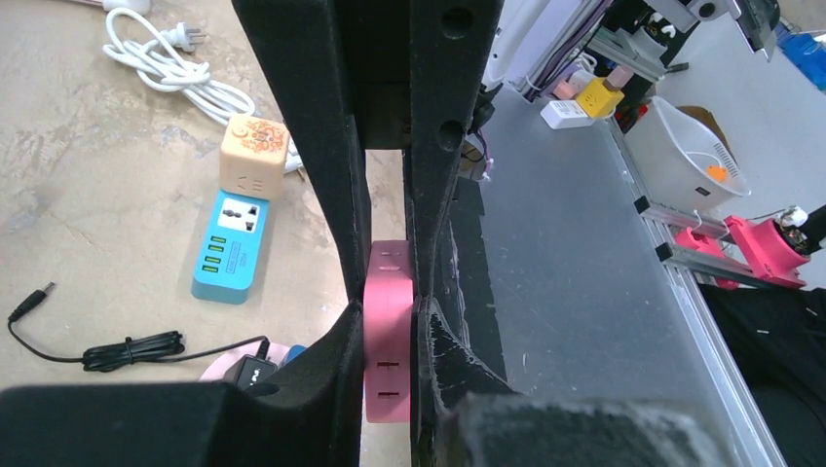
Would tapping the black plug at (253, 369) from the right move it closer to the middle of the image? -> No
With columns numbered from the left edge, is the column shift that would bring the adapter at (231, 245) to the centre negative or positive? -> Positive
